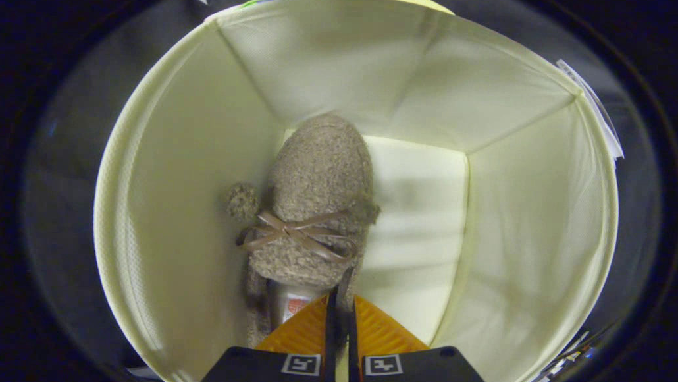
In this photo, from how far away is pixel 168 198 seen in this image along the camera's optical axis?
69 mm

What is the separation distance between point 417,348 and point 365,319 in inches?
1.52

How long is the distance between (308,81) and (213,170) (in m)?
0.089

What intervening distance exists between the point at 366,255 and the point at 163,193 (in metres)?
0.173

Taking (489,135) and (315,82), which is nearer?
(315,82)

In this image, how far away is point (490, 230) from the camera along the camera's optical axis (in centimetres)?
15.9

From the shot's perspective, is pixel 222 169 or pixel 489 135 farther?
pixel 489 135

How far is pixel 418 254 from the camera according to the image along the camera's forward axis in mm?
190

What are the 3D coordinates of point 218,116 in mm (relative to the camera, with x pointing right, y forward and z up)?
(-64, 96, 48)

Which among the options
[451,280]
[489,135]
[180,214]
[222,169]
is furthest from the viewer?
[451,280]

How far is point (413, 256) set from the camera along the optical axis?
19.0cm

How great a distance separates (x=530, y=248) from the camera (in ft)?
0.357

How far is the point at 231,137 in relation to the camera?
0.113 metres

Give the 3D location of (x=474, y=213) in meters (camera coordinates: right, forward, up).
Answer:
(0.136, 0.186, -0.022)

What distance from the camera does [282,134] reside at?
19.3 centimetres

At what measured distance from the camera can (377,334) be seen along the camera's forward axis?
8.0 centimetres

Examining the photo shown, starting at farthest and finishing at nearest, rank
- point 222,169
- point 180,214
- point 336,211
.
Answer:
point 336,211, point 222,169, point 180,214

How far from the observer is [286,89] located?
0.451ft

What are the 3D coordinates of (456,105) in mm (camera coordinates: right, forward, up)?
(82, 127, 74)

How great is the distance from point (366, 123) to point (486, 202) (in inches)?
5.55

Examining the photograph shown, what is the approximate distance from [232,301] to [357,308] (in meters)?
0.087

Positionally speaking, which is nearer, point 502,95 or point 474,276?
point 502,95

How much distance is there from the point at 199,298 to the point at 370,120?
0.638 feet
